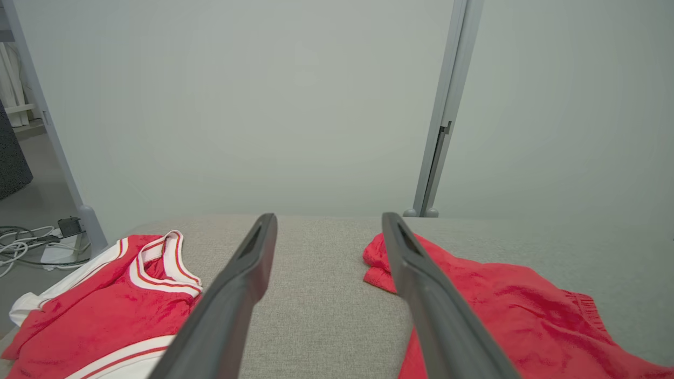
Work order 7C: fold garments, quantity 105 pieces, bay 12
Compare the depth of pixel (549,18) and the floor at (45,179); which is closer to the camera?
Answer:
Pixel (549,18).
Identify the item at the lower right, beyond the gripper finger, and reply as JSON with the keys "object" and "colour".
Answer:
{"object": "piece of clothing", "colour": "red"}
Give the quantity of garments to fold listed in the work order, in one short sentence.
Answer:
The work order lists 105 pieces to fold.
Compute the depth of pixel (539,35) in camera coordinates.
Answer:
Around 60.4 centimetres.
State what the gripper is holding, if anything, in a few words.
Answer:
Nothing; it's empty
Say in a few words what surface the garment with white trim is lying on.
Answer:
On the grey fabric-like surface
